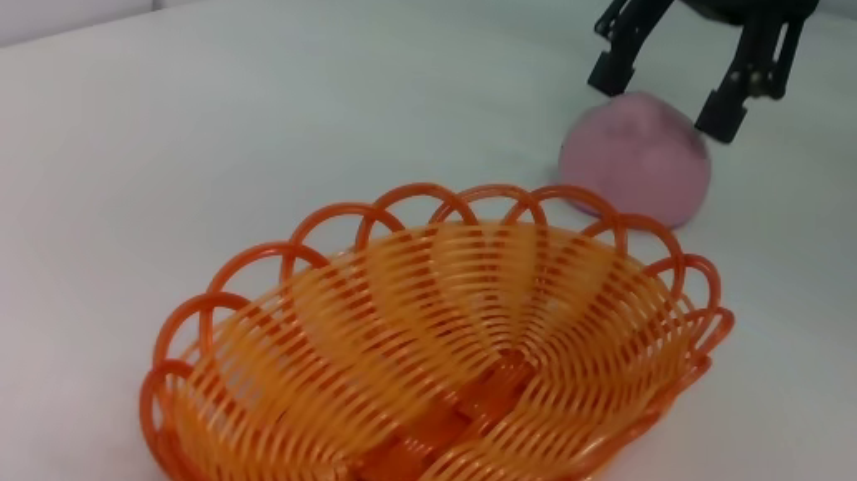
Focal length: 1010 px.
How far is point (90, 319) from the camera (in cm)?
30.9
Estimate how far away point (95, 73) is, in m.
0.484
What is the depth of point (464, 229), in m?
0.323
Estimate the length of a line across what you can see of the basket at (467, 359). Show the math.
Physical span ~ 13.7 cm
Edges: (156, 344), (716, 344)
Span in pixels = 716 - 156 = 560 px
